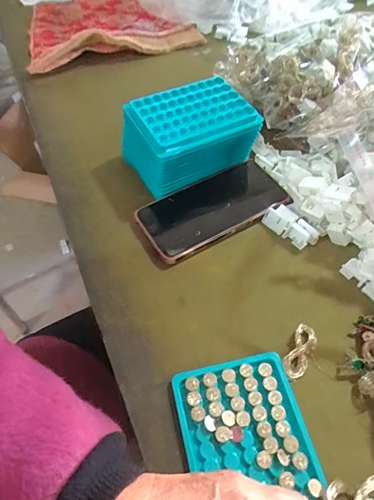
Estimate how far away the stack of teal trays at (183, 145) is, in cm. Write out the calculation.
Opposite edges: (124, 161), (251, 105)
True span ≈ 16.1 cm
Span in pixels = √((251 - 124)² + (161 - 105)²) = 139 px
Focal length ≈ 360 px
Distance from the camera = focal length · true span / span in pixels = 360 · 16.1 / 139 = 41.7 cm
